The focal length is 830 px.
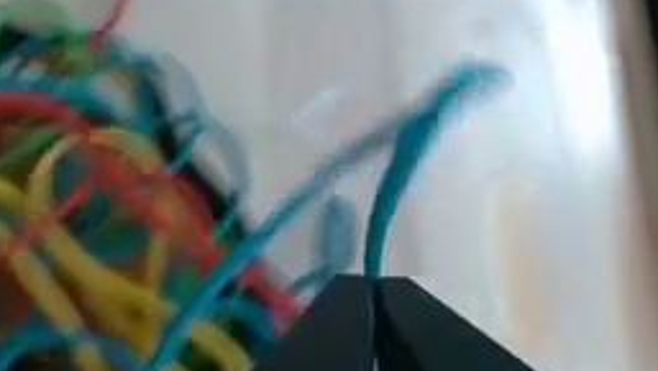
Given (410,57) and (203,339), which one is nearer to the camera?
(203,339)

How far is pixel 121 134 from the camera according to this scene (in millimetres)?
165

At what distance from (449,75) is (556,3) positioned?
0.08 m

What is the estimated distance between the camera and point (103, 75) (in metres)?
0.17

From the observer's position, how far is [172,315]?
161 mm

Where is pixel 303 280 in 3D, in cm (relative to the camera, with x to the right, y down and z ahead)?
(-0.7, 2.7, 23.6)

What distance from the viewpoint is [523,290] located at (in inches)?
11.16

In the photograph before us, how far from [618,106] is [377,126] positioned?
12.4 cm

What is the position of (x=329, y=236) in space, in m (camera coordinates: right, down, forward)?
(0.000, 0.015, 0.248)

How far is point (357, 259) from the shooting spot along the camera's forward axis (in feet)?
0.82

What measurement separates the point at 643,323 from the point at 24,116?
241 mm

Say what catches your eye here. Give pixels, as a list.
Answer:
- thin blue rubber band (398, 185)

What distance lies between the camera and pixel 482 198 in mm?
286

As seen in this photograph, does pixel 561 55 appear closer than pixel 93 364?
No

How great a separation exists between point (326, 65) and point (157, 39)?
57mm

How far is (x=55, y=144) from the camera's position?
0.517ft

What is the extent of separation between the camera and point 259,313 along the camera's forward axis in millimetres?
179

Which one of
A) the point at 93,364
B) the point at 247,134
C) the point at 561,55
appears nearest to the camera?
the point at 93,364
